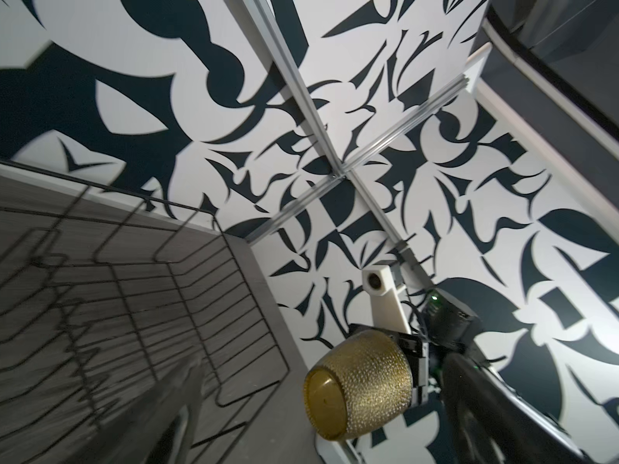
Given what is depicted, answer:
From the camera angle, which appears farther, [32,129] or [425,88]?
[425,88]

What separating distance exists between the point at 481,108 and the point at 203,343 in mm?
1041

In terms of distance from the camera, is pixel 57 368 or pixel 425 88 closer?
pixel 57 368

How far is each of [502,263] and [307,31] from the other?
786mm

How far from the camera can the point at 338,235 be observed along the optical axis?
933mm

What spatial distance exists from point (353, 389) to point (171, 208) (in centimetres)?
59.9

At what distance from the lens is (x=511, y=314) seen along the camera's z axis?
28.88 inches

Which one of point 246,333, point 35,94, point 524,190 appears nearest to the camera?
point 35,94

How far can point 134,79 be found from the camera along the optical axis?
385 mm

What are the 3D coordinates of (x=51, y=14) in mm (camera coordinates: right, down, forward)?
(-289, -228, 294)

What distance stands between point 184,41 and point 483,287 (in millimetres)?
910

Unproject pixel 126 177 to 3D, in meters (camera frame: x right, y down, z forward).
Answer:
(-0.350, -0.099, 0.508)

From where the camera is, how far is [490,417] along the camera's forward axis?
69 mm

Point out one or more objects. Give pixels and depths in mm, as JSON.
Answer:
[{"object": "amber tumbler", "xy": [361, 385], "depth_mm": 208}]

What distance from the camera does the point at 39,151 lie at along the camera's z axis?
39.4 cm

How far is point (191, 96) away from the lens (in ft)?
1.480

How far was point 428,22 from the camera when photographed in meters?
0.586

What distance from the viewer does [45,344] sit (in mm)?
302
